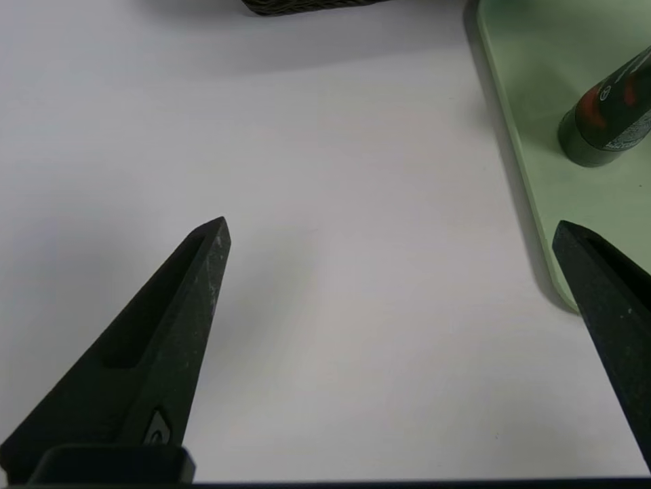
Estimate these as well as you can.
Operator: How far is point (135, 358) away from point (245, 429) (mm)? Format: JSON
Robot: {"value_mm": 208}
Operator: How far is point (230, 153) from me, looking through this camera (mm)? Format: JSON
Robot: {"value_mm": 313}
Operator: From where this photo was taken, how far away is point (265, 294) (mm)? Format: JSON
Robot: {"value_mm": 287}
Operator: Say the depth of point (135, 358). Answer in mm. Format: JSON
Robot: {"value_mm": 79}
